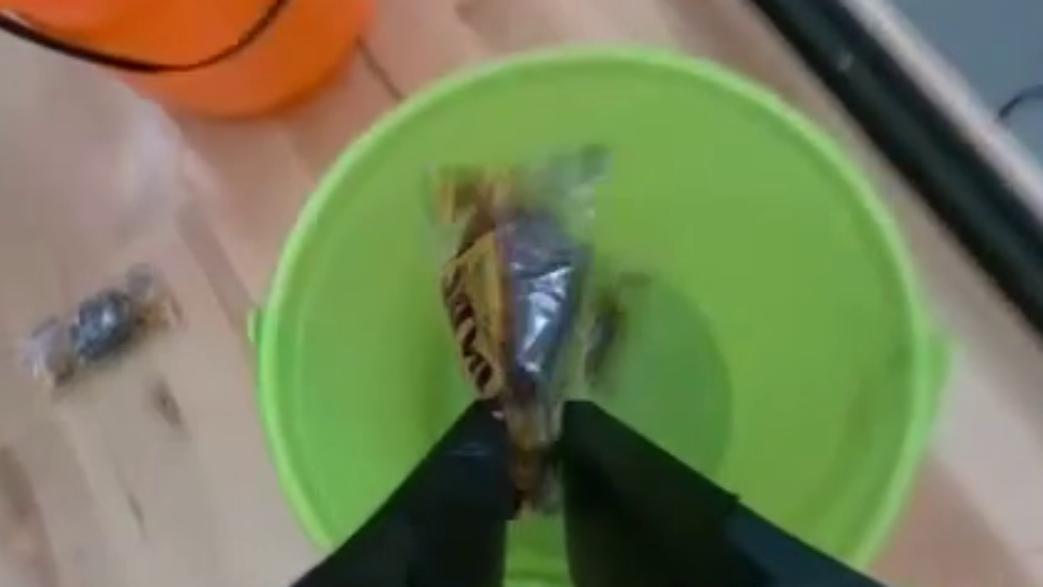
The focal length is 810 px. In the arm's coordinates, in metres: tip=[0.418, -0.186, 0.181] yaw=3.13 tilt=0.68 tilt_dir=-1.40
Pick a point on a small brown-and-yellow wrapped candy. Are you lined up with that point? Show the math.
Small brown-and-yellow wrapped candy: pixel (514, 295)
Where the gripper would land if it went straight down: (579, 521)
Error right in the image ≈ -0.003 m
Error up in the image ≈ 0.020 m
Image right, in the arm's axes = (cos(yaw), sin(yaw)) = (cos(3.13), sin(3.13)) = (-1.000, 0.012)
Image up, in the arm's axes = (-sin(yaw), cos(yaw)) = (-0.012, -1.000)
Move = error right · image right + error up · image up = -0.003 · (-1.000, 0.012) + 0.020 · (-0.012, -1.000) = (0.003, -0.020) m
Target = tip + move = (0.418, -0.186) + (0.003, -0.020) = (0.421, -0.206) m
Length of the move = √(0.003² + (-0.020)²) = 0.02022 m
Lined up (within 0.02 m)? 0.02022 ≥ 0.02, so no
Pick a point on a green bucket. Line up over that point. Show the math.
Green bucket: pixel (724, 365)
Where the gripper would land if it went straight down: (579, 521)
Error right in the image ≈ 0.052 m
Error up in the image ≈ 0.052 m
Image right, in the arm's axes = (cos(yaw), sin(yaw)) = (cos(3.13), sin(3.13)) = (-1.000, 0.012)
Image up, in the arm's axes = (-sin(yaw), cos(yaw)) = (-0.012, -1.000)
Move = error right · image right + error up · image up = 0.052 · (-1.000, 0.012) + 0.052 · (-0.012, -1.000) = (-0.053, -0.051) m
Target = tip + move = (0.418, -0.186) + (-0.053, -0.051) = (0.365, -0.237) m
Length of the move = √((-0.053)² + (-0.051)²) = 0.074 m
Already lined up (within 0.02 m)? 0.074 ≥ 0.02, so no
